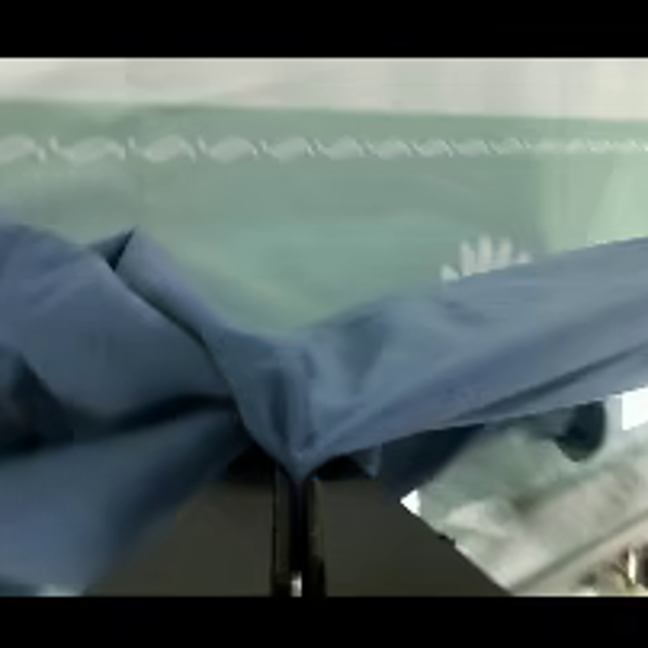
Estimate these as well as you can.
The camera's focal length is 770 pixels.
- depth at the surface at (78, 216) (cm): 33.1
- closer to camera (the surface at (219, 155) vs the surface at (415, 261)): surface at (219, 155)
- the surface at (425, 78) depth estimate (cm): 45.7
- more remote of the surface at (562, 232) and the surface at (386, 226): surface at (562, 232)
- the surface at (486, 190) depth from viewpoint (cm): 49.8
- line length the surface at (425, 78) to the surface at (386, 226) (cm): 9.2
- 3D dist the surface at (415, 261) to the surface at (78, 216) (cm): 20.7
